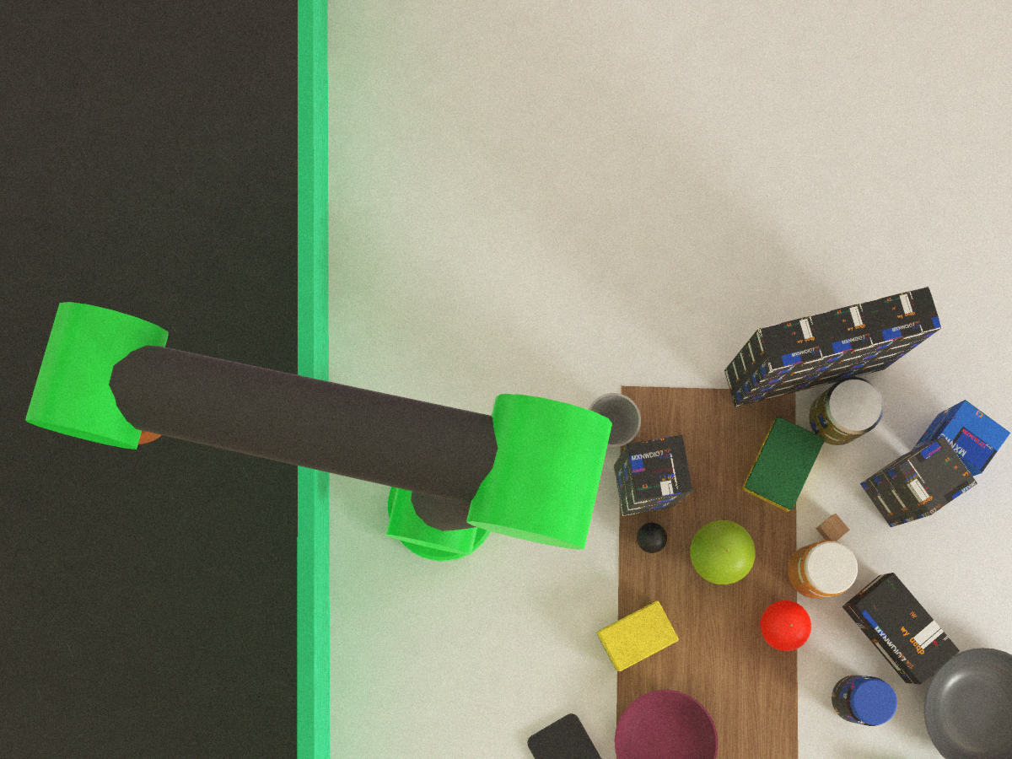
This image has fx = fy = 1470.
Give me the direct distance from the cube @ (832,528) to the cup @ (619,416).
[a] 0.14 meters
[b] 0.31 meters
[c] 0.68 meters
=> [b]
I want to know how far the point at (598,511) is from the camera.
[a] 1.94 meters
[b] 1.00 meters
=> [a]
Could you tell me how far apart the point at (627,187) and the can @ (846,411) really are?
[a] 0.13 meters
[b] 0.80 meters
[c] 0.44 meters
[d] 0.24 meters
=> [c]
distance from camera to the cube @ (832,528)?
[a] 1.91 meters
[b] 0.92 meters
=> [a]
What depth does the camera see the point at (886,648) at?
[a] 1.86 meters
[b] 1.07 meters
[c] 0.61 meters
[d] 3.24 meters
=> [a]
